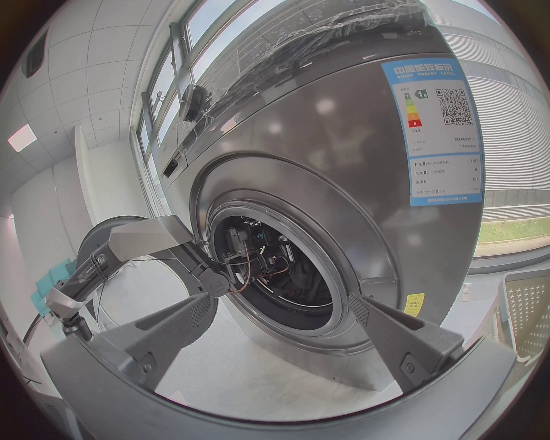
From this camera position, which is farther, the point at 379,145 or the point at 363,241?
the point at 363,241

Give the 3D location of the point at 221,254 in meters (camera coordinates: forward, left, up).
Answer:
(0.349, 0.134, -0.086)

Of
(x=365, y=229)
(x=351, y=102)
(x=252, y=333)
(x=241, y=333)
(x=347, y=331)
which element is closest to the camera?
(x=351, y=102)

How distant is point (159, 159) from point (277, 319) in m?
0.54

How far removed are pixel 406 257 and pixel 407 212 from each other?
0.145ft

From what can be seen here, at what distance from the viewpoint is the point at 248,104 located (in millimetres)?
129

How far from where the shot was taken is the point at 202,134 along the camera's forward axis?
185mm

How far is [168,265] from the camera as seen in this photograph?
0.32 metres

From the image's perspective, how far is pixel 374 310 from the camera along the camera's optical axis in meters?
0.07

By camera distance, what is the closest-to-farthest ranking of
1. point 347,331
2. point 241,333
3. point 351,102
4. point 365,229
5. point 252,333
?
point 351,102 → point 365,229 → point 347,331 → point 252,333 → point 241,333

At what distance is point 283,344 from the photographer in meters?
0.36

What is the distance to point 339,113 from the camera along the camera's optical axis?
0.10 meters

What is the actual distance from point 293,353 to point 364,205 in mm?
492

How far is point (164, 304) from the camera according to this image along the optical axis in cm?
94.0

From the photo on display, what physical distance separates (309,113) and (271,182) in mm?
82

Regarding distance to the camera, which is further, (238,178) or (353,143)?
(238,178)

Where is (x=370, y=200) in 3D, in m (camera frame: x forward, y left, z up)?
(0.110, -0.078, 0.015)

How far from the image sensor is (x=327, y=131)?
4.18 inches

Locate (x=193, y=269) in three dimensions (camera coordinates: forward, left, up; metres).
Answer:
(0.255, 0.156, -0.096)

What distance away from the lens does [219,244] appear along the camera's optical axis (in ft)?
1.09

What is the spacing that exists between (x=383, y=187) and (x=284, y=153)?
0.09 meters

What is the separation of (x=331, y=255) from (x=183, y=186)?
12.70 inches
